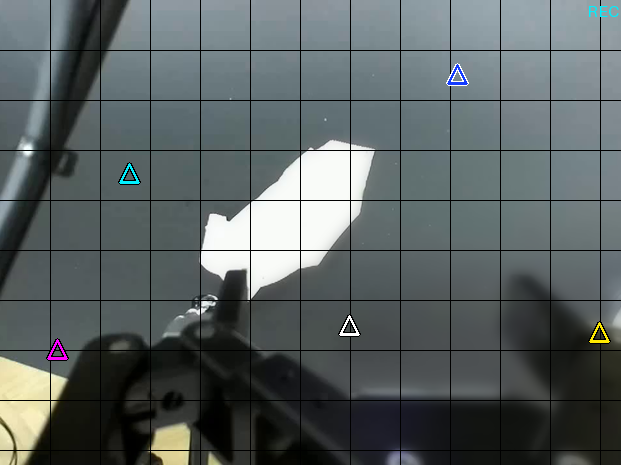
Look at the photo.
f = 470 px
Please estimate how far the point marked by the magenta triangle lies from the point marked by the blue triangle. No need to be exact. The distance is about 689 mm.
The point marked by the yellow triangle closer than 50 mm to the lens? No
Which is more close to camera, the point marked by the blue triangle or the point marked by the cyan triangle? The point marked by the blue triangle.
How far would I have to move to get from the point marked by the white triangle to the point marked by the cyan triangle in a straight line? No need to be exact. Roughly 362 mm in a straight line.
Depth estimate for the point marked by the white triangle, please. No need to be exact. Somewhere near 644 mm.
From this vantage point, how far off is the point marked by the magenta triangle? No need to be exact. Roughly 722 mm from the viewpoint.
